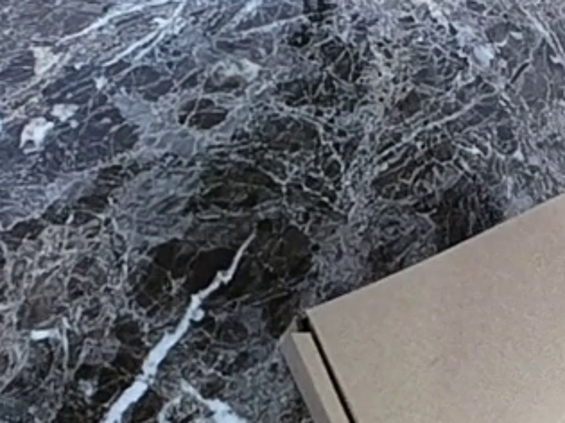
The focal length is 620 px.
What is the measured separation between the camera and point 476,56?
26.9 cm

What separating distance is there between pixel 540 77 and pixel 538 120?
0.024 metres

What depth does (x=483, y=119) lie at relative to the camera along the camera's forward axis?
25.8cm

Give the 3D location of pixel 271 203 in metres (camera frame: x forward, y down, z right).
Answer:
(0.238, -0.003, -0.004)

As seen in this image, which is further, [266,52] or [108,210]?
[266,52]

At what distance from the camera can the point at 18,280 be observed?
0.716 feet

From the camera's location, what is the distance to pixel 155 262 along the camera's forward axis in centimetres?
22.6

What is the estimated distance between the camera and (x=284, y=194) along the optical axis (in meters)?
0.239

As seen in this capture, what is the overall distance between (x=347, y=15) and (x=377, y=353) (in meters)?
0.165

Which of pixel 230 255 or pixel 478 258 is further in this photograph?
pixel 230 255

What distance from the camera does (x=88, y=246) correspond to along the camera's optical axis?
22.5 centimetres

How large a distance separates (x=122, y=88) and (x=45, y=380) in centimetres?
12.2

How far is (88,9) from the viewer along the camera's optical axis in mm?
259

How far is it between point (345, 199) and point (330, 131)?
3.0cm

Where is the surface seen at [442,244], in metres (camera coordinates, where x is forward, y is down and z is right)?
(0.238, 0.014, 0.063)

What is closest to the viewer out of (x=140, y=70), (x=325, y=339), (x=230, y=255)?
(x=325, y=339)

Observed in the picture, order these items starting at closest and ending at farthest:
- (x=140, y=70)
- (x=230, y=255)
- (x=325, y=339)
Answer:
(x=325, y=339) → (x=230, y=255) → (x=140, y=70)

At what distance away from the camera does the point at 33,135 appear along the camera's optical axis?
9.35 inches

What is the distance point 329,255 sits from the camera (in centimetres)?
23.3

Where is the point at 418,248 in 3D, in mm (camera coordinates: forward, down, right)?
(237, 15, 53)

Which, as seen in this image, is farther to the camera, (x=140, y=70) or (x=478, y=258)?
(x=140, y=70)

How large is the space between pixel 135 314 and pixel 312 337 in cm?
7.9

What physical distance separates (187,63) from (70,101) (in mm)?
52
